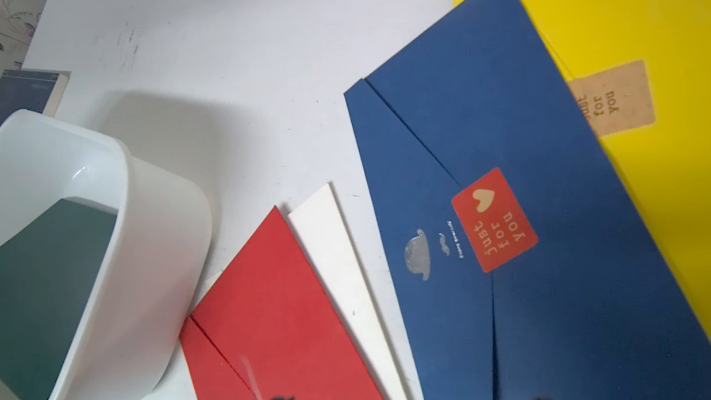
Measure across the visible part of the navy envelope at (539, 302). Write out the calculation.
Real size ≈ 10.8 cm
Endpoints: (418, 369), (652, 240)
Size in pixels = √((652 - 418)² + (369 - 240)²) = 267 px
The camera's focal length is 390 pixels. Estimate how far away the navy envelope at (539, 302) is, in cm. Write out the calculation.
Distance from the camera = focal length × real size / size in pixels = 390 × 10.8 / 267 = 15.8 cm
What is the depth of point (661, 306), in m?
0.14
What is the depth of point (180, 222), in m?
0.24
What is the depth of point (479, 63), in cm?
19.7
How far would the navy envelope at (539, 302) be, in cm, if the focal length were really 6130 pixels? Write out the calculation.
Distance from the camera = focal length × real size / size in pixels = 6130 × 10.8 / 267 = 248.0 cm
